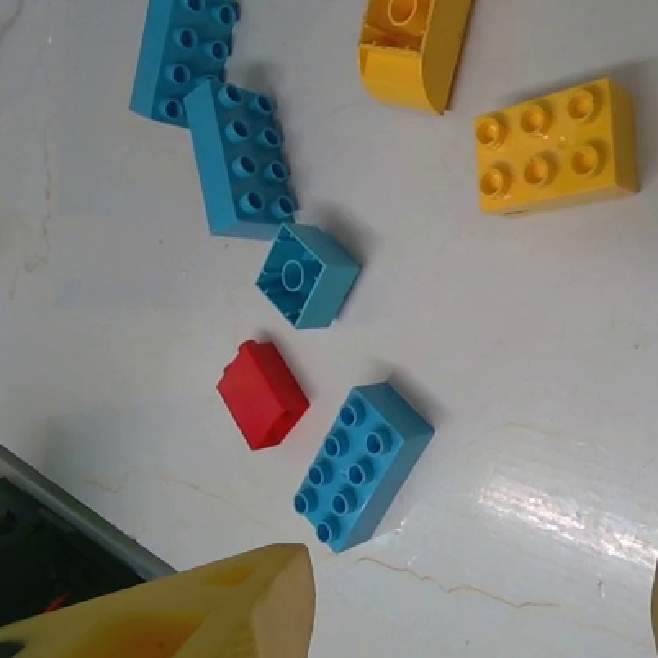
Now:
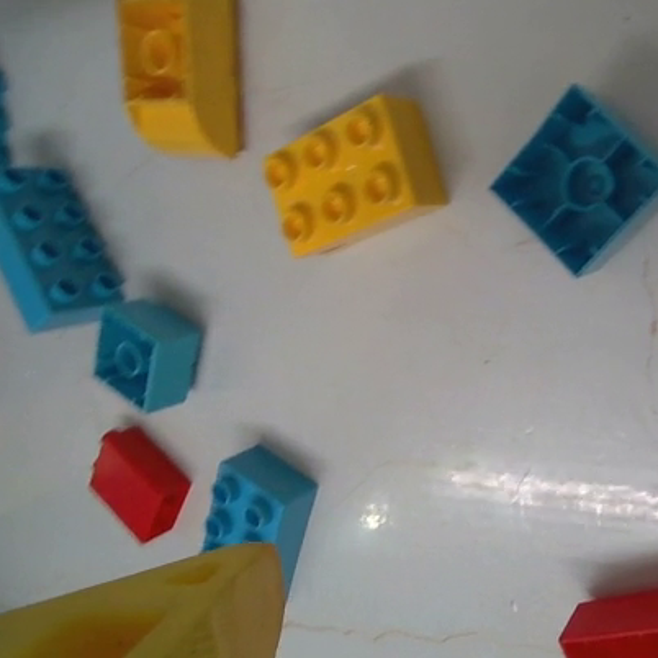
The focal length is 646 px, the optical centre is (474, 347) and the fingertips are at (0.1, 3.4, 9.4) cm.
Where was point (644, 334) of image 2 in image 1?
out of view
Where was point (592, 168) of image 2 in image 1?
out of view
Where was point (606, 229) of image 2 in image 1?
out of view
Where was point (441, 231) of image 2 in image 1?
[624, 217]
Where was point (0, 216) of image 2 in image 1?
[216, 126]
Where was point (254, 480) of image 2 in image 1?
[380, 411]
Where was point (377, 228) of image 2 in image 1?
[567, 201]
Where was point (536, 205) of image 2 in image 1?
out of view
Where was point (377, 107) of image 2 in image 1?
[603, 88]
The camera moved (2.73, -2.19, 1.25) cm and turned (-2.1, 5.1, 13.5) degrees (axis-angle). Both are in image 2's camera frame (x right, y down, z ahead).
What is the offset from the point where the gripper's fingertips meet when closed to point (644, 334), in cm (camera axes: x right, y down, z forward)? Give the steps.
Match in image 1: out of view, so can't triangulate
Estimated depth ~ 17.2 cm
Right of the camera = (x - centre x) * depth / focal length = (644 - 474) * 17.2 / 646 = 4.5 cm
Down from the camera = (y - centre y) * depth / focal length = (334 - 347) * 17.2 / 646 = -0.3 cm
Offset = (right, down, depth) - fingertips = (4.5, -0.3, 17.2) - (0.1, 3.4, 9.4) = (4.4, -3.7, 7.8) cm
Between the fingers? no
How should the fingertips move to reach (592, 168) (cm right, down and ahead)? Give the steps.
Match in image 1: out of view, so can't triangulate
Estimated depth ~ 15.6 cm
Right of the camera = (x - centre x) * depth / focal length = (592 - 474) * 15.6 / 646 = 2.8 cm
Down from the camera = (y - centre y) * depth / focal length = (168 - 347) * 15.6 / 646 = -4.3 cm
Offset = (right, down, depth) - fingertips = (2.8, -4.3, 15.6) - (0.1, 3.4, 9.4) = (2.7, -7.7, 6.2) cm
Between the fingers? no
